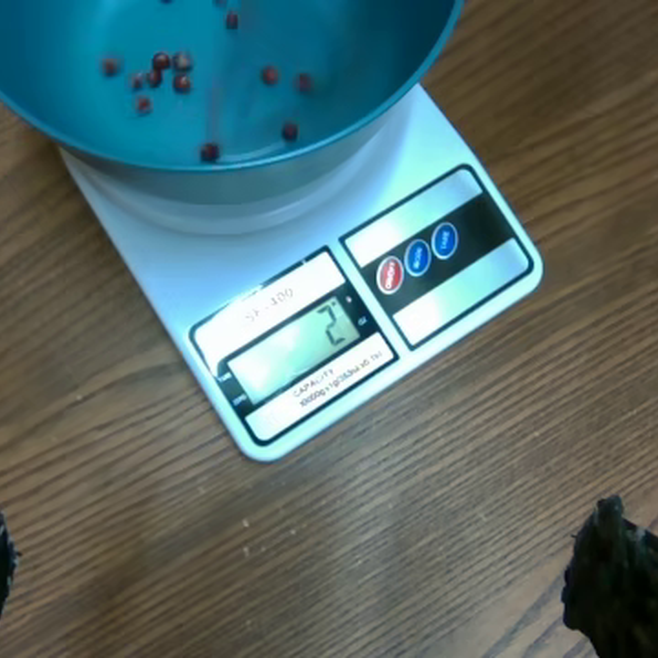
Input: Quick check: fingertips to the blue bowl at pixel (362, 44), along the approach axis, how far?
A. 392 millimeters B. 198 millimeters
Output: B. 198 millimeters
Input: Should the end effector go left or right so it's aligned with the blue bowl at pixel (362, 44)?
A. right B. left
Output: A. right
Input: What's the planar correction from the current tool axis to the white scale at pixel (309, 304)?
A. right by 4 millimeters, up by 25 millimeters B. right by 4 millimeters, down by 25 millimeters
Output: B. right by 4 millimeters, down by 25 millimeters
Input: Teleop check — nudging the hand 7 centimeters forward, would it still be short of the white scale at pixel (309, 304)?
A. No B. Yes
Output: B. Yes
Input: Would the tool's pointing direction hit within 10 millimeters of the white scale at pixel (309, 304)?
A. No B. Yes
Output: A. No
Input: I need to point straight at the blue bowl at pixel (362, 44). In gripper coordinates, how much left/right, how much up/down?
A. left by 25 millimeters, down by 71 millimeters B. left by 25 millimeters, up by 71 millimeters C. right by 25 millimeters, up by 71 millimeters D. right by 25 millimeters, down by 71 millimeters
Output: C. right by 25 millimeters, up by 71 millimeters
